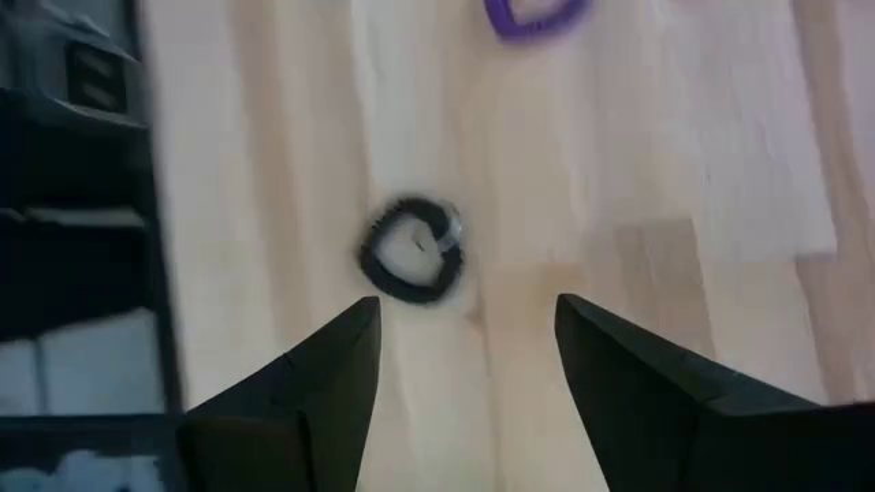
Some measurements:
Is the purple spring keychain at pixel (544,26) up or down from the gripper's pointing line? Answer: up
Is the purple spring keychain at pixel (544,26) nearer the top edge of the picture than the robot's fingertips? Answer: yes
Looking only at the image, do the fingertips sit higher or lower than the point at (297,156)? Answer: lower
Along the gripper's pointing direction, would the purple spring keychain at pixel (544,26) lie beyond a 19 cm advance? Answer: no
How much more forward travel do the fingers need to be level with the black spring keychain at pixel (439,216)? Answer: 9.9 cm
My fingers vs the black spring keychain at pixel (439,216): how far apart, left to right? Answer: left: 0.9 cm
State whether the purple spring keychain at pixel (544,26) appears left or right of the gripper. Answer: right
